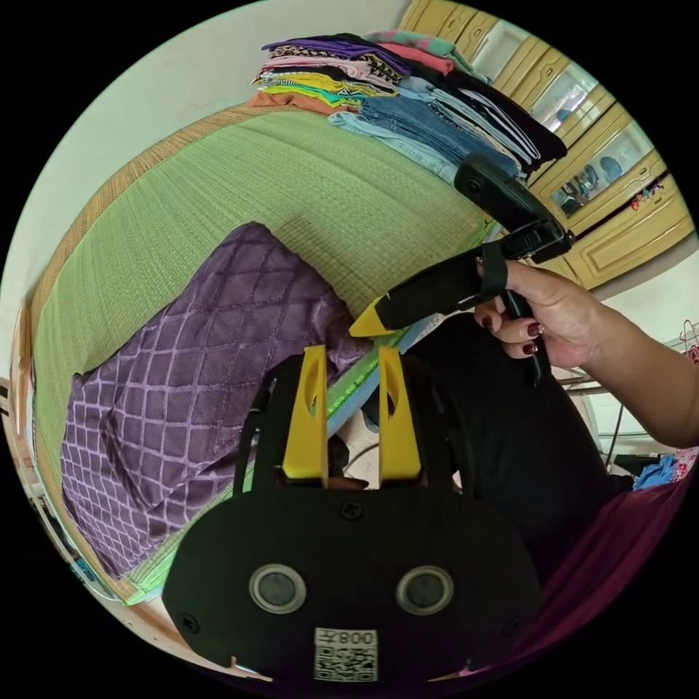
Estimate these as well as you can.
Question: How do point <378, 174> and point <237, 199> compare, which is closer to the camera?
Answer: point <237, 199>

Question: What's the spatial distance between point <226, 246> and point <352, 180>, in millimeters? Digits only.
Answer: 361

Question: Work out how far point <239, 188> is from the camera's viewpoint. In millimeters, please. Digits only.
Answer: 343

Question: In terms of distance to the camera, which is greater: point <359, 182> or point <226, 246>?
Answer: point <359, 182>

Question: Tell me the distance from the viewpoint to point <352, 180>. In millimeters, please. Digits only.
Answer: 392

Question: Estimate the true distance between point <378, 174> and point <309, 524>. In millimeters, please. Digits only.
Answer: 646

